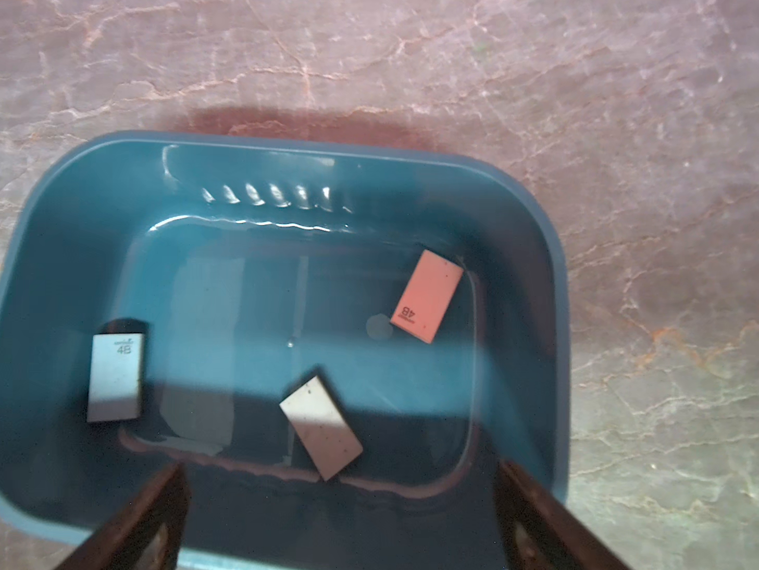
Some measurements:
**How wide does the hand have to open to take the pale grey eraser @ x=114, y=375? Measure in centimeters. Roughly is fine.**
It measures about 3 cm.

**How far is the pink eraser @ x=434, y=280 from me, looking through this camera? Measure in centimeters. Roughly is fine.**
The camera is 20 cm from the pink eraser @ x=434, y=280.

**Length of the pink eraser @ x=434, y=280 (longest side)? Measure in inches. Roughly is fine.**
Best guess, 2 in.

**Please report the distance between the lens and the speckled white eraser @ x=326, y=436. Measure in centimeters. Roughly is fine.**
19 cm or so.

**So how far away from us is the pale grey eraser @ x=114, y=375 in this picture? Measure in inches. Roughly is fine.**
That's 8 in.

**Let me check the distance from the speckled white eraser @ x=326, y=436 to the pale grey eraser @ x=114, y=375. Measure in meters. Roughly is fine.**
Best guess: 0.12 m.

